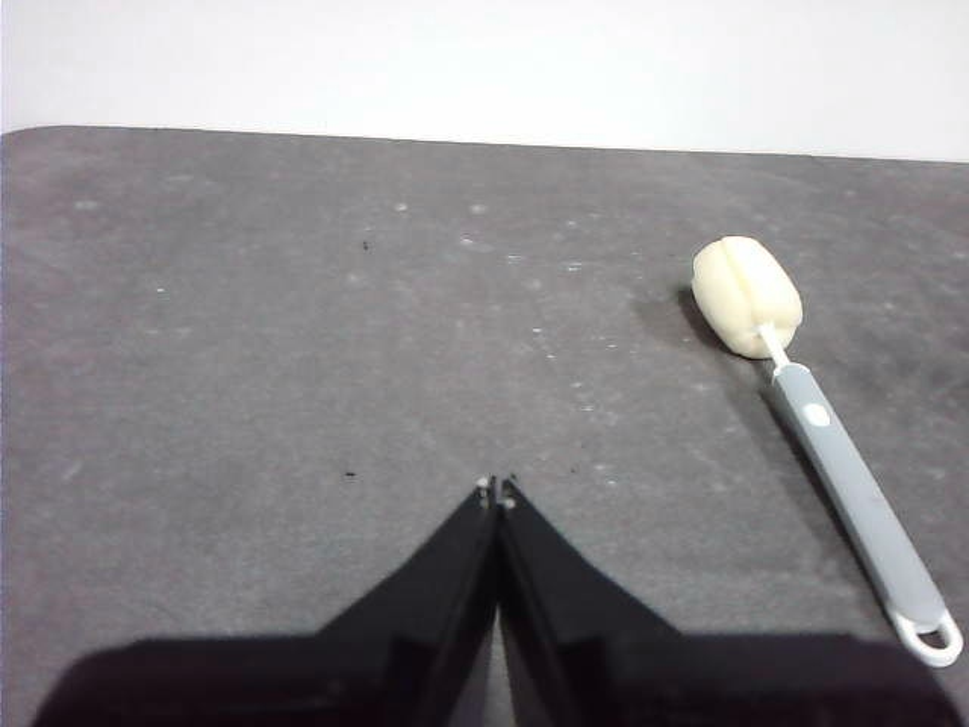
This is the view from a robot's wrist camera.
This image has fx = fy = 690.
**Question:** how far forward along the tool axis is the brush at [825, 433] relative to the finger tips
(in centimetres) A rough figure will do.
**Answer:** Around 18 cm forward.

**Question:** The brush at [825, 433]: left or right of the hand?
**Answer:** That's right.

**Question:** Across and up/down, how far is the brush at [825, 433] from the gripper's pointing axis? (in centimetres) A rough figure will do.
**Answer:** You'd move 16 cm right and 7 cm down.

